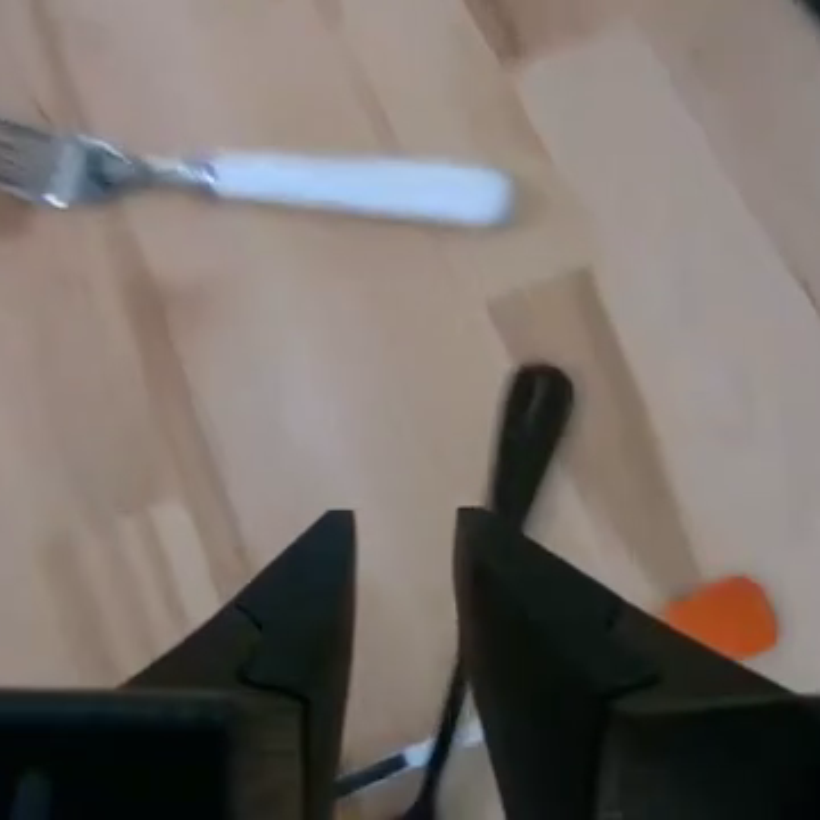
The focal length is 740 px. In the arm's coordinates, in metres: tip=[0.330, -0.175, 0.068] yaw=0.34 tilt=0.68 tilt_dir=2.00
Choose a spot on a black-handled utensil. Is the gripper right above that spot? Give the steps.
Black-handled utensil: pixel (518, 438)
Spot straight below the gripper: (411, 592)
Offset right in the picture ≈ 0.027 m
Offset up in the picture ≈ 0.037 m
Picture right, in the arm's axes = (cos(yaw), sin(yaw)) = (cos(0.34), sin(0.34)) = (0.943, 0.333)
Picture up, in the arm's axes = (-sin(yaw), cos(yaw)) = (-0.333, 0.943)
Move = offset right · picture right + offset up · picture up = 0.027 · (0.943, 0.333) + 0.037 · (-0.333, 0.943) = (0.013, 0.044) m
New position = tip + move = (0.330, -0.175) + (0.013, 0.044) = (0.343, -0.131) m
Distance to move = √(0.013² + 0.044²) = 0.046 m
Lined up (within 0.02 m)? 0.046 ≥ 0.02, so no
